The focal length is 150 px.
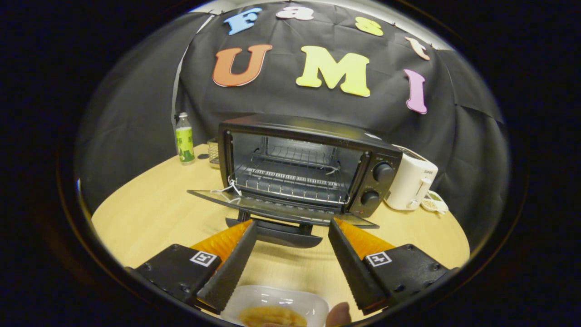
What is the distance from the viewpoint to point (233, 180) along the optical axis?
1.003 feet

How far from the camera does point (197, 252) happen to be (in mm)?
64

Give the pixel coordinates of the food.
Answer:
[271,316]

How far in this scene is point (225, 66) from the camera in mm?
508

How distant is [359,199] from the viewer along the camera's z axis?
25.2cm

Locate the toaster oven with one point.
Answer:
(308,168)

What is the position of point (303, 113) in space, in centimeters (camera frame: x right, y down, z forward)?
(4.2, -27.7, 59.5)

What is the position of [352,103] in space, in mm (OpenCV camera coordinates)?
(257, -335, 563)

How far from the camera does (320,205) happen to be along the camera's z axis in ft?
1.017

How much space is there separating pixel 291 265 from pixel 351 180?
20.0 cm

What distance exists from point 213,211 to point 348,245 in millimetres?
281

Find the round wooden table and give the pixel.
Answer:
[150,218]

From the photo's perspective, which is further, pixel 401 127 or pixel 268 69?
pixel 401 127

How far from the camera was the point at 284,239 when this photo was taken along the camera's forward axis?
0.463 feet

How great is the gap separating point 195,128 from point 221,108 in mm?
216

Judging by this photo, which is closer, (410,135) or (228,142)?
(228,142)

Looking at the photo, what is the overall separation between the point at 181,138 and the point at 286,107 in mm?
441

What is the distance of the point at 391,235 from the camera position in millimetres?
245

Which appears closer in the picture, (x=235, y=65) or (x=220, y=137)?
(x=220, y=137)

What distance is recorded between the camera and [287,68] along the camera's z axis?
52.1 centimetres
